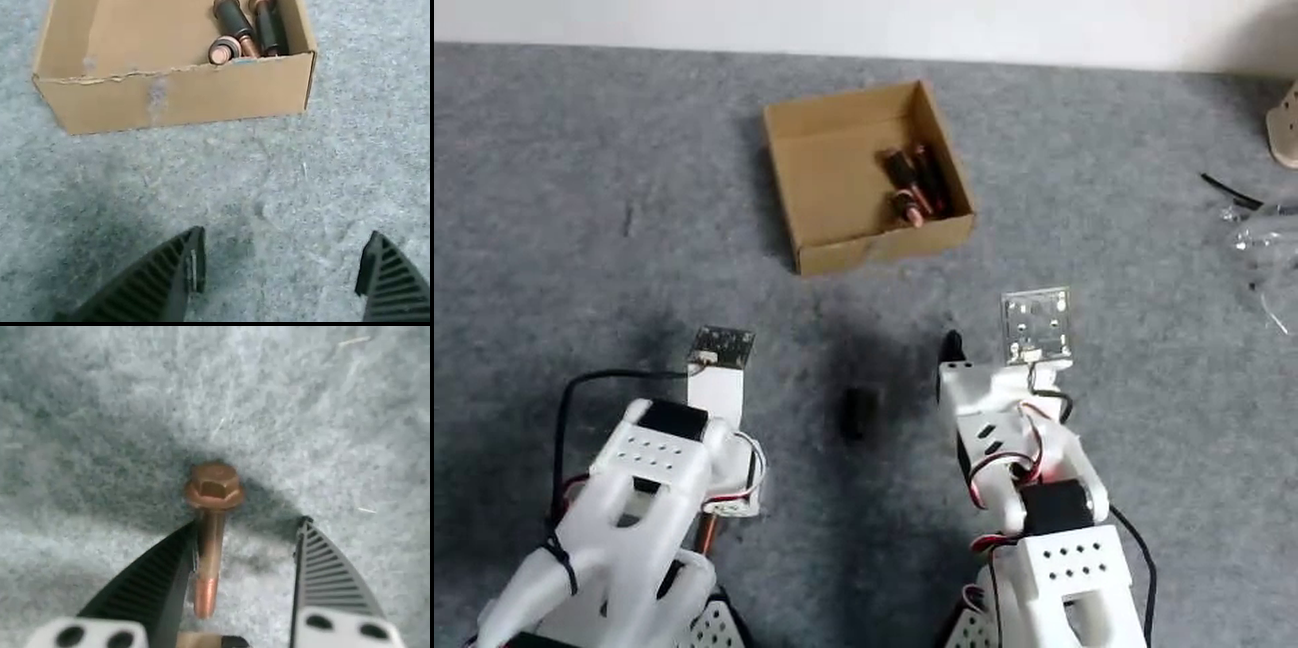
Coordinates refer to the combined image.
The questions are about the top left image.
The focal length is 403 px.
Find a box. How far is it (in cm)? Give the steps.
Pixel: (171, 97)
Opposite edges: (39, 41), (315, 41)
Span in pixels = 315 - 39 = 276 px
Physical span ≈ 15.0 cm
Distance from the camera = focal length × physical span / span in pixels = 403 × 15.0 / 276 = 21.9 cm
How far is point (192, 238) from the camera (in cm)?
11.9
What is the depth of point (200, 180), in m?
0.229
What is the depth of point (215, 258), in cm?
20.3
